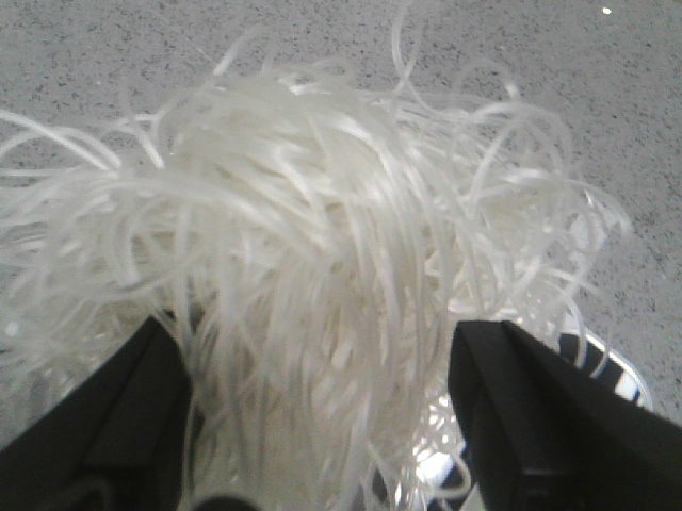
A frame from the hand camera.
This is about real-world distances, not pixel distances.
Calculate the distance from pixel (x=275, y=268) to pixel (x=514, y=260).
Measured in 3D, the distance from pixel (x=275, y=268) to pixel (x=514, y=260) is 8.8 centimetres.
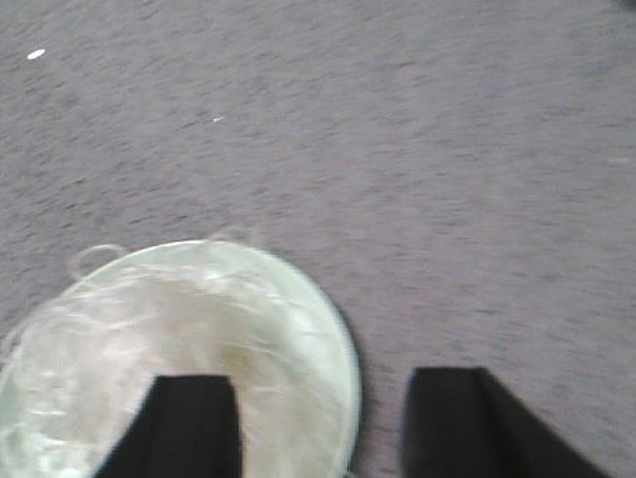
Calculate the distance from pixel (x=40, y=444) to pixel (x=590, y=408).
Measured in 3D, the distance from pixel (x=40, y=444) to pixel (x=590, y=408) is 27.0 centimetres.
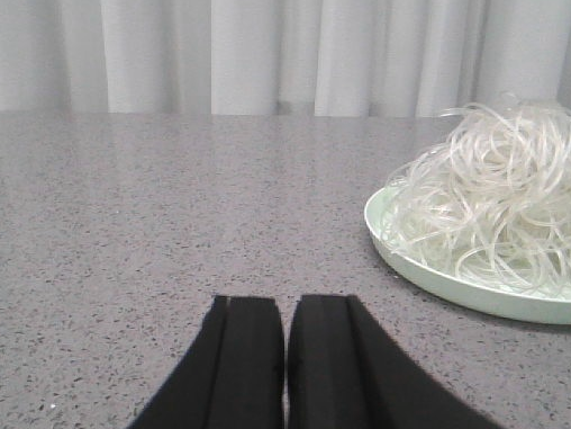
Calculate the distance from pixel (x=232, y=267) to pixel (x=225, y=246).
Measured in 3D, the distance from pixel (x=232, y=267) to pixel (x=225, y=246) is 3.0 centimetres.
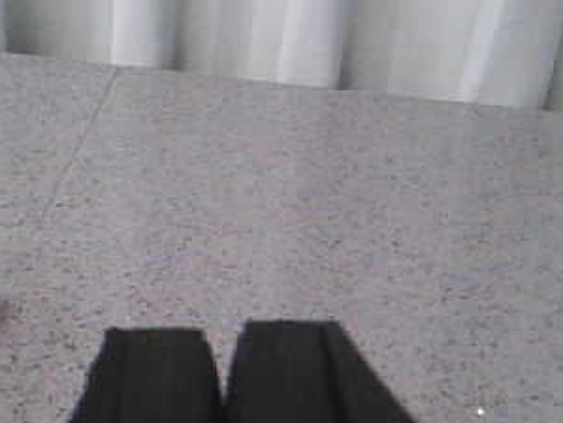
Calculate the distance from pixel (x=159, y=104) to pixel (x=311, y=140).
Measured in 3D, the distance from pixel (x=159, y=104) to pixel (x=311, y=140) is 11.3 centimetres.
